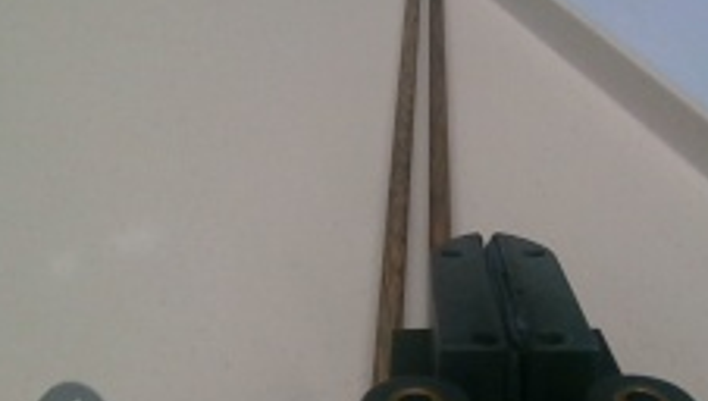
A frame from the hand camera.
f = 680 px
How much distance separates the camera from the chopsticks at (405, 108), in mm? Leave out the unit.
214
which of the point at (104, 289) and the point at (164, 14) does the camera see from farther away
point at (164, 14)
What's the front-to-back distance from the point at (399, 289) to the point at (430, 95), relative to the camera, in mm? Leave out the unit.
44
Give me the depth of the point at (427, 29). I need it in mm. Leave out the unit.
237
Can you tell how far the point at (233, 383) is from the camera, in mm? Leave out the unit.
162
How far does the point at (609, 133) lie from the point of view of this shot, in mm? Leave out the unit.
198
